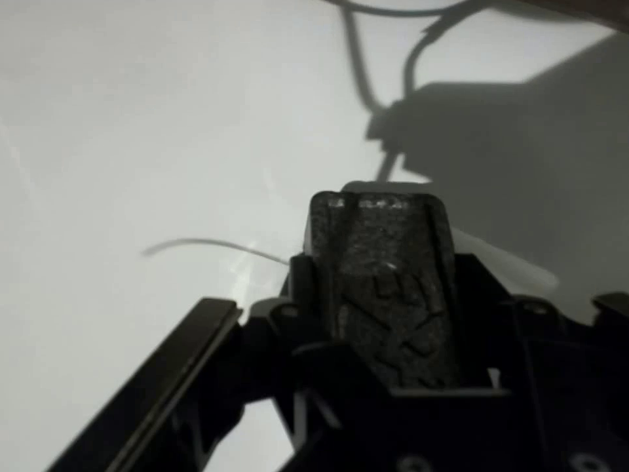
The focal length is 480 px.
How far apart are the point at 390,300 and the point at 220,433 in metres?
0.06

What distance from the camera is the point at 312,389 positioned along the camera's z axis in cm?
9.5

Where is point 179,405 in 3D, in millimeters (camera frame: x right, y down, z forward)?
(-25, 32, 89)

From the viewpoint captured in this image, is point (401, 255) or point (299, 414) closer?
point (299, 414)

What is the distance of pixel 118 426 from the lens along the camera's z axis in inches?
3.23

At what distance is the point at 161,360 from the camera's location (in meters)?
0.10

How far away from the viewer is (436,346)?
0.14m

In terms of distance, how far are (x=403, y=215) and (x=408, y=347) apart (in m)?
0.05

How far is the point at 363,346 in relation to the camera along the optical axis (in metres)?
0.14

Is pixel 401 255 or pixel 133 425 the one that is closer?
pixel 133 425

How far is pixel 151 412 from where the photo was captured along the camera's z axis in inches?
3.36

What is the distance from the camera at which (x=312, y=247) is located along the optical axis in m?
0.16

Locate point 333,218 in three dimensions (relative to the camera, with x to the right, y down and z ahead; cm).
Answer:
(0.6, -0.6, 16.3)

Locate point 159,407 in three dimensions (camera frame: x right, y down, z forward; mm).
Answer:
(-28, 31, 87)

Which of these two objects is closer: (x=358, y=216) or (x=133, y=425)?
(x=133, y=425)

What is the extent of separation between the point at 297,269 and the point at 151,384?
0.06m

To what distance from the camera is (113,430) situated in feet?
0.27

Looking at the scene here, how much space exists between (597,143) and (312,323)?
37.9 centimetres

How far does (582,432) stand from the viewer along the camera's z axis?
76 mm

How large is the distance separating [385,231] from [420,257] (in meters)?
0.01

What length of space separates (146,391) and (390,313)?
0.08 metres
